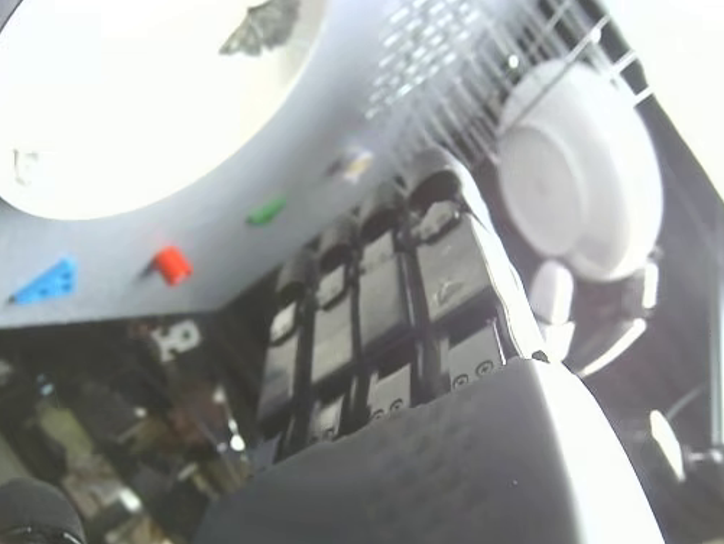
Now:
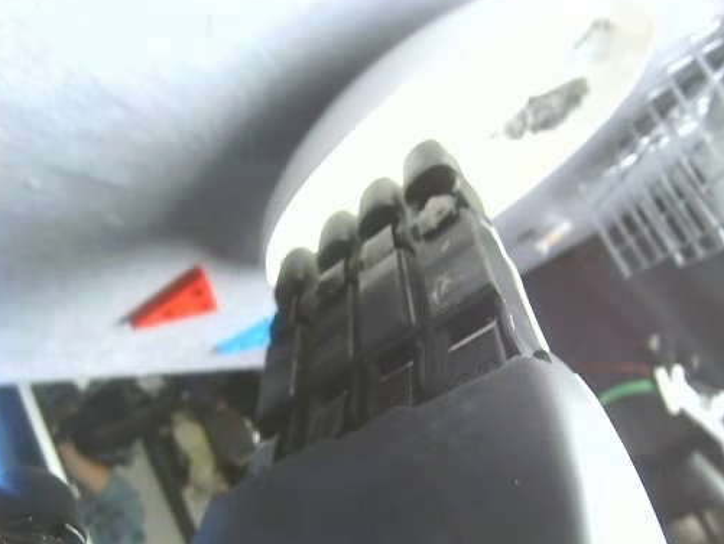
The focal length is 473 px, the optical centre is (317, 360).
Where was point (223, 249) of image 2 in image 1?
out of view
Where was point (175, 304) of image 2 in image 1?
out of view
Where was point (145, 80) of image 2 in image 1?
out of view
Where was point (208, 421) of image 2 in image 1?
[78, 405]
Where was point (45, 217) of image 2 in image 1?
out of view
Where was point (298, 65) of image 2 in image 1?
out of view
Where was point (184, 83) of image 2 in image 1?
out of view
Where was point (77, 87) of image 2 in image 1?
out of view
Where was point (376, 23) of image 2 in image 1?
out of view
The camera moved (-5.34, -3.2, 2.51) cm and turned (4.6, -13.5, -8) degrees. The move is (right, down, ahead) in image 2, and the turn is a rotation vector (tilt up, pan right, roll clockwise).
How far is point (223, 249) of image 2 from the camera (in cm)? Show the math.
Match in image 1: out of view, so can't triangulate
Depth by eye ≈ 24.0 cm
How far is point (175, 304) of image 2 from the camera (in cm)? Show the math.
Match in image 1: out of view, so can't triangulate
Depth by eye ≈ 25.2 cm
